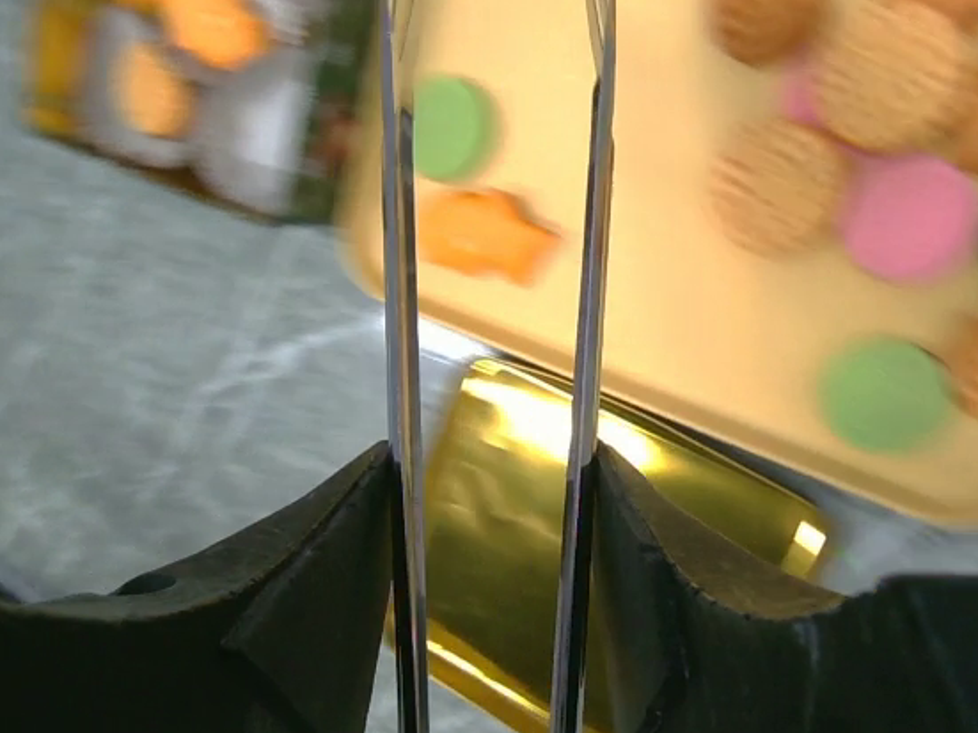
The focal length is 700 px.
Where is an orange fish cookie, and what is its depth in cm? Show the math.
Location: (474, 233)
Edge pixels: (419, 220), (553, 246)
Apparent span = √((553 - 419)² + (246 - 220)²) = 136 px
Real span ≈ 6.1 cm
Depth = focal length · real span / apparent span = 700 · 6.1 / 136 = 31.4 cm
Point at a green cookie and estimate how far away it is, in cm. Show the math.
Location: (884, 389)
Edge pixels: (885, 338), (885, 451)
Apparent span = 451 - 338 = 113 px
Real span ≈ 4.3 cm
Depth = focal length · real span / apparent span = 700 · 4.3 / 113 = 26.6 cm
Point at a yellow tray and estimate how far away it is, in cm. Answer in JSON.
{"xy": [723, 336], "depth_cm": 28.4}
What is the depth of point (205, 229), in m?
0.384
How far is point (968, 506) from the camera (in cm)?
25.7
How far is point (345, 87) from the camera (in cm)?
29.7
